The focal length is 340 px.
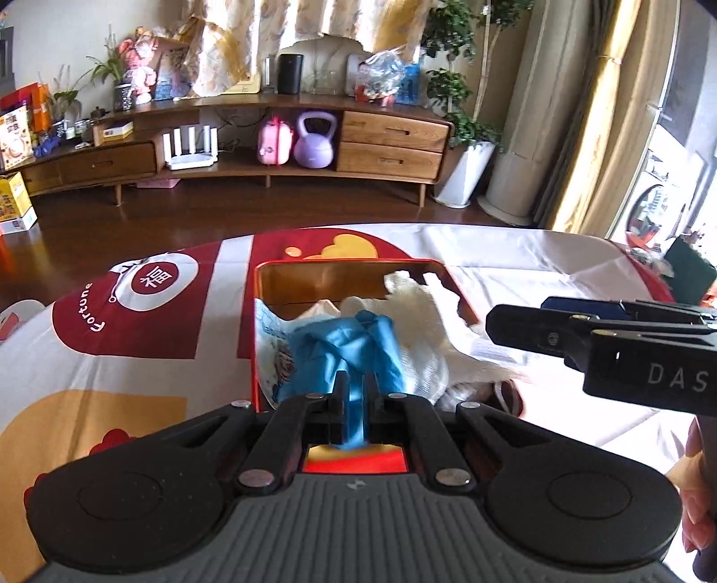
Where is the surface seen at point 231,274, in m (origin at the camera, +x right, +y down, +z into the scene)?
(-0.136, -0.027, 0.352)

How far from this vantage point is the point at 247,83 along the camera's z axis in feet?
4.17

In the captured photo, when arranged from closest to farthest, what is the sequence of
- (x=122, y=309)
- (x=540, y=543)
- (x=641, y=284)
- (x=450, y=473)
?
(x=540, y=543) < (x=450, y=473) < (x=122, y=309) < (x=641, y=284)

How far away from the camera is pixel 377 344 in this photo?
7.90 inches

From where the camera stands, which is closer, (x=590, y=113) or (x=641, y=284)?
(x=641, y=284)

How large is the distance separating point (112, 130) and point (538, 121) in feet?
6.62

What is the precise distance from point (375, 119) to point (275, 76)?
1.807ft

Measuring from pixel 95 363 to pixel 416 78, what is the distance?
1.76 meters

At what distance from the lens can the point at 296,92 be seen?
136.3 cm

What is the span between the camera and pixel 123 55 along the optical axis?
983 millimetres

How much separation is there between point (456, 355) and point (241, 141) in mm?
1688

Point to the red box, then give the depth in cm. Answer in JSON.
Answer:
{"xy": [345, 265], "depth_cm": 30.1}

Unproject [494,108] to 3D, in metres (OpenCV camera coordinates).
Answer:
(0.735, -0.999, 1.446)

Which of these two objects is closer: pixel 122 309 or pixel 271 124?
pixel 122 309

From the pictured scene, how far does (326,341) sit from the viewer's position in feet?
0.65

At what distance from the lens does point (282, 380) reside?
226 mm

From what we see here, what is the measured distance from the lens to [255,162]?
1419mm

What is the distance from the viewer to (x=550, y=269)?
18.31 inches
